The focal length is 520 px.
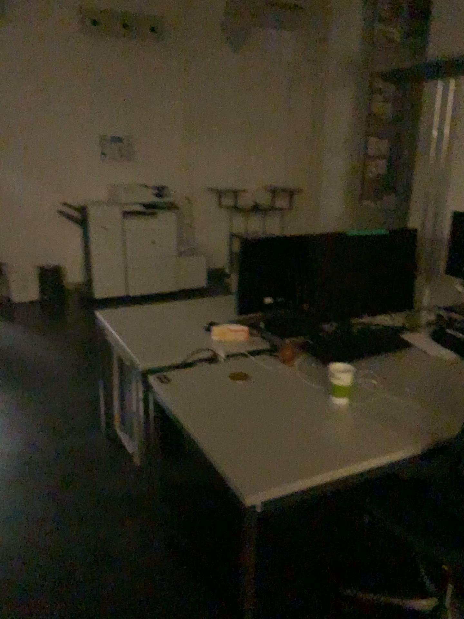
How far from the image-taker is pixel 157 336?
2422 mm

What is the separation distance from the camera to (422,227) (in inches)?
144

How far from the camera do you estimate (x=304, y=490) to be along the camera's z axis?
53.5 inches

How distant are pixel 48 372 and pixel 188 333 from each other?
1747mm

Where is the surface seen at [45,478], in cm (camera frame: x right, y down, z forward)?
(-90, 86, 253)

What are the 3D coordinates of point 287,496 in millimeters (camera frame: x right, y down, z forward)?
(158, 537, 1447)

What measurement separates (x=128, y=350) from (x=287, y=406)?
0.92 m

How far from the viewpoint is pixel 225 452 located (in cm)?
148

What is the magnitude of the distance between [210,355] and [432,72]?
1587 millimetres

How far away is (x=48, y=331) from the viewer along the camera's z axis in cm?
475

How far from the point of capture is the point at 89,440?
2865 millimetres

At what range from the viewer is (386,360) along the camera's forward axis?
2.12m

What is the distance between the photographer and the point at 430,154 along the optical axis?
3627mm

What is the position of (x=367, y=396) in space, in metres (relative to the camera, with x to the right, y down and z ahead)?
(0.48, 0.33, 1.82)

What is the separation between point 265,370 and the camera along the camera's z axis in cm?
203

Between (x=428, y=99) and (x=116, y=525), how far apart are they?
3330 mm

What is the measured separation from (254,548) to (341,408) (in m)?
0.71

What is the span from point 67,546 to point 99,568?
191mm
